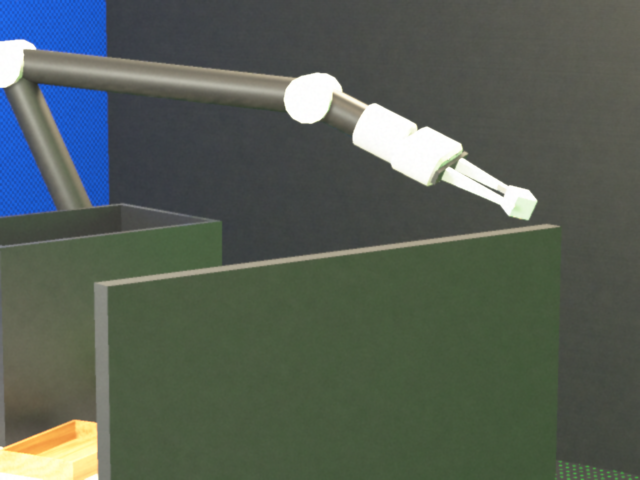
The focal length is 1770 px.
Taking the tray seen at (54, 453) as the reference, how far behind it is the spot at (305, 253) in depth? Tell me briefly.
Something like 3.78m.
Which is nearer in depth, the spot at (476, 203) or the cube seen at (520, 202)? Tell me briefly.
The cube seen at (520, 202) is closest.
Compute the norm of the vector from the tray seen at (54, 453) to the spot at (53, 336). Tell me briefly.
Approximately 0.13m.
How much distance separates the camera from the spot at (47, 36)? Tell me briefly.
It's about 5.83m away.
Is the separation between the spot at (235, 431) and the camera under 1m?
no
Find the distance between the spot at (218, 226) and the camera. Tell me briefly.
2.08m from the camera.
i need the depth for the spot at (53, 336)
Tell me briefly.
Around 1.94m.
